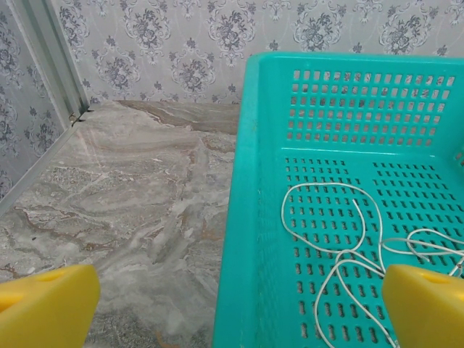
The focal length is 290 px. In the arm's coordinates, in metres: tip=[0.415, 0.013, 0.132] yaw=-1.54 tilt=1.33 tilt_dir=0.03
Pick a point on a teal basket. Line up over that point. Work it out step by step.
Teal basket: at (371, 122)
Spot straight below the gripper: (239, 292)
Offset right in the image ≈ 0.148 m
Offset up in the image ≈ 0.232 m
Image right, in the arm's axes = (cos(yaw), sin(yaw)) = (cos(-1.54), sin(-1.54)) = (0.031, -1.000)
Image up, in the arm's axes = (-sin(yaw), cos(yaw)) = (1.000, 0.031)
Move = offset right × image right + offset up × image up = 0.148 × (0.031, -1.000) + 0.232 × (1.000, 0.031) = (0.237, -0.141) m
New position = tip + move = (0.415, 0.013) + (0.237, -0.141) = (0.652, -0.128) m
Distance to move = √(0.237² + (-0.141)²) = 0.276 m
Lined up to begin with (within 0.02 m)? 0.276 ≥ 0.02, so no
